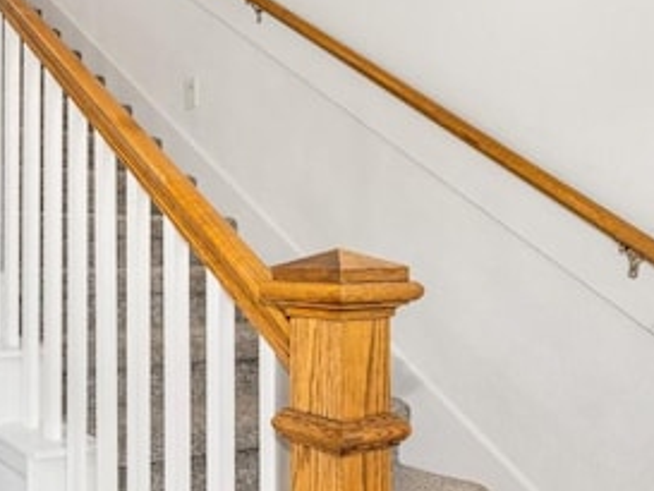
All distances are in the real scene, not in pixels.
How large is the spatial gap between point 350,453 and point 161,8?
271 cm

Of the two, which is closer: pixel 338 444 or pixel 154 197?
pixel 338 444

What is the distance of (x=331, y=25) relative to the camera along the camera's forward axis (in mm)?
2615

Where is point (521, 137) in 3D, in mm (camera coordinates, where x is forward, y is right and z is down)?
(2149, 448, -254)

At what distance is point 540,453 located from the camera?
208cm

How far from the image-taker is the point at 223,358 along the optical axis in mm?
1145

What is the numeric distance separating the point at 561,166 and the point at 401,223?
1.56ft

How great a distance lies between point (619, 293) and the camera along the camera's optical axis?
193cm

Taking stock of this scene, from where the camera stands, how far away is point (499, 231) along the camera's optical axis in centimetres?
217

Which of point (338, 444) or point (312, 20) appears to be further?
point (312, 20)

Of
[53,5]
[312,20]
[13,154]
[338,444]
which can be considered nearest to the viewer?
[338,444]

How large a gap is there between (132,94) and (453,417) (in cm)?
190

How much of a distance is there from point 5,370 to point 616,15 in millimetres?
1527

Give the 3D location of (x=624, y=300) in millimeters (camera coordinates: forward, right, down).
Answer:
(1919, 607, 115)

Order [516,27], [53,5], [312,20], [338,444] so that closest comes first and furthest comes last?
[338,444] → [516,27] → [312,20] → [53,5]

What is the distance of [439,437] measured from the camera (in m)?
2.29

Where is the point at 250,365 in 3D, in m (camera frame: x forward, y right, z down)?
(2.40, -0.21, 0.33)

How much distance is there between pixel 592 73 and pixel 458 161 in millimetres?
384

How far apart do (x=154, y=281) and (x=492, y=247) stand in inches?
39.4

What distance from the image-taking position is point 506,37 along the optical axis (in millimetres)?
2172

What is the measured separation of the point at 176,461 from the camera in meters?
1.24

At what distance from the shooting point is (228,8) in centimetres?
297

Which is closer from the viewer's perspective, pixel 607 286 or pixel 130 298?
pixel 130 298
